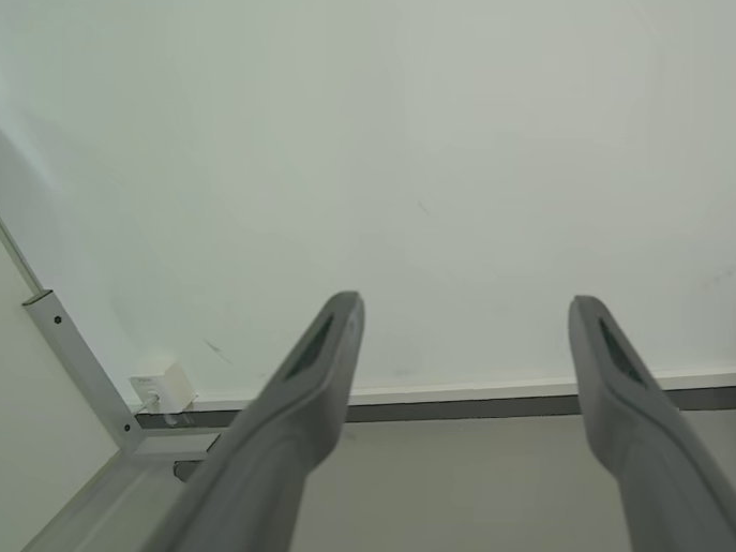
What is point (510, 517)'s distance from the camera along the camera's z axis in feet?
2.166

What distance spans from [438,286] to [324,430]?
0.676 metres

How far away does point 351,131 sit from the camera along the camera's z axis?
27.39 inches

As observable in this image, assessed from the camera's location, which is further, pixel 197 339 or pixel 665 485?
pixel 197 339

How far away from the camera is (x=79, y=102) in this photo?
0.851 meters

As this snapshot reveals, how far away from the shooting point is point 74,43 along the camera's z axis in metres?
0.803

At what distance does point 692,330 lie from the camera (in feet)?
2.068

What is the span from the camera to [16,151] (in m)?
0.956

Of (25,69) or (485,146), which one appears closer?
(485,146)

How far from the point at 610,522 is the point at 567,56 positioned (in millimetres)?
556

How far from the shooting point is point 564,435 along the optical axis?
2.438 ft

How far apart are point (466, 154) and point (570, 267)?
0.663 ft

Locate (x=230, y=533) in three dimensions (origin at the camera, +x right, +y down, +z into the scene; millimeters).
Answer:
(-16, 31, 67)

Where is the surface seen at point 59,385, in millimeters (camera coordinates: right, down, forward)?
(-480, 173, 919)

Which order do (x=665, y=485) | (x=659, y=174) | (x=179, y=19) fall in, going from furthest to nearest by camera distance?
(x=179, y=19)
(x=659, y=174)
(x=665, y=485)

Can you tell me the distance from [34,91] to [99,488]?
2.088ft

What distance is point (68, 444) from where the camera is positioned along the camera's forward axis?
0.917 m

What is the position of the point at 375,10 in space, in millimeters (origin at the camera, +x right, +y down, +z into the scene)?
(9, -308, 611)

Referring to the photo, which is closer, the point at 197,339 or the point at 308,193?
the point at 308,193

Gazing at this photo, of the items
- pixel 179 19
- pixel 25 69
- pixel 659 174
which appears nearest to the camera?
pixel 659 174

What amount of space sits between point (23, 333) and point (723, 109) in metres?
1.009

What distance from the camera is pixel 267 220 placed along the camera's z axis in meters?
0.819

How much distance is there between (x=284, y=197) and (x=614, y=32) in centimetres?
48.8
